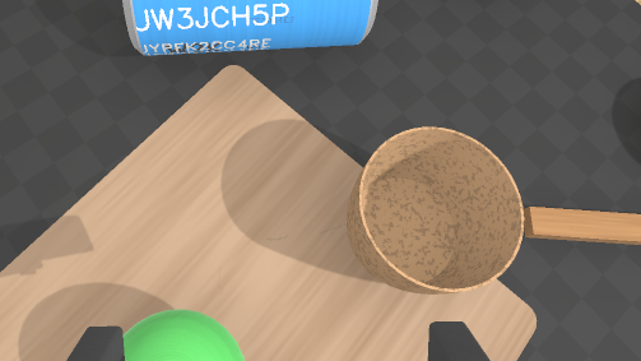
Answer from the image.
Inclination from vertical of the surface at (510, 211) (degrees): 1
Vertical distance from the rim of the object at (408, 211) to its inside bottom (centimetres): 5.2
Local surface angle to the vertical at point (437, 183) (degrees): 13
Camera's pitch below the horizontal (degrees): 71
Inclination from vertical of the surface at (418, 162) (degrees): 9
